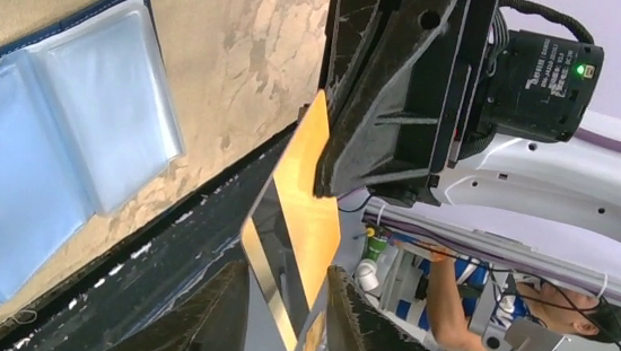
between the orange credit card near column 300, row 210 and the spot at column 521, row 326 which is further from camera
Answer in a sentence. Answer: Seen from the camera, of the orange credit card near column 300, row 210 and the spot at column 521, row 326 the further one is the spot at column 521, row 326.
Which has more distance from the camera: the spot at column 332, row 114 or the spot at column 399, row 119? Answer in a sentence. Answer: Of the spot at column 399, row 119 and the spot at column 332, row 114, the one farther from the camera is the spot at column 399, row 119.
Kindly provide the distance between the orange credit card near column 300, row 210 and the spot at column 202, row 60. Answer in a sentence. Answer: The vector from the orange credit card near column 300, row 210 to the spot at column 202, row 60 has a length of 0.202m.
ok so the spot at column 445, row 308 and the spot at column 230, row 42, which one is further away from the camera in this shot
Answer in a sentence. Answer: Of the spot at column 445, row 308 and the spot at column 230, row 42, the more remote from the camera is the spot at column 445, row 308.
